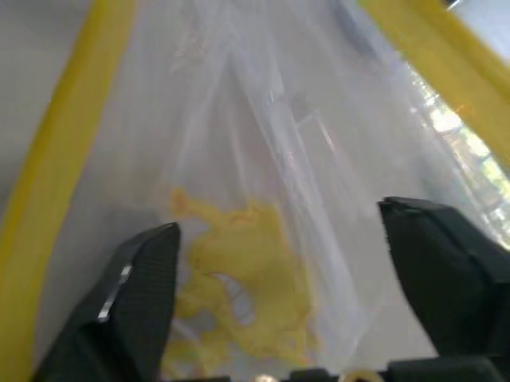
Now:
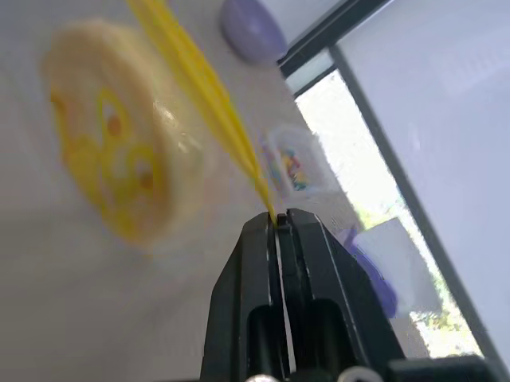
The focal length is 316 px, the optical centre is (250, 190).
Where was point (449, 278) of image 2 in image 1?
out of view
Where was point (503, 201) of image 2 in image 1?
out of view
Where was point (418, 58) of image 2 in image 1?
out of view
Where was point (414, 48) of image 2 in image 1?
out of view
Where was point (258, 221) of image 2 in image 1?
on the gripper
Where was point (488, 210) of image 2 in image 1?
out of view
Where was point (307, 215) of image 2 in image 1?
on the gripper
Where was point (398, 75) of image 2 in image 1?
out of view
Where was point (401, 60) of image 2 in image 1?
out of view
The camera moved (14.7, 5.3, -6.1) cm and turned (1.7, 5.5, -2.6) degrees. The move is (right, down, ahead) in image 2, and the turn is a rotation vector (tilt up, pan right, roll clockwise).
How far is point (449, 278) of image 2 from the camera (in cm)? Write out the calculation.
Match in image 1: out of view, so can't triangulate
Depth ≈ 63.4 cm
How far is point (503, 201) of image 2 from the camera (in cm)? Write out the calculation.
Match in image 1: out of view, so can't triangulate
Depth ≈ 57.8 cm
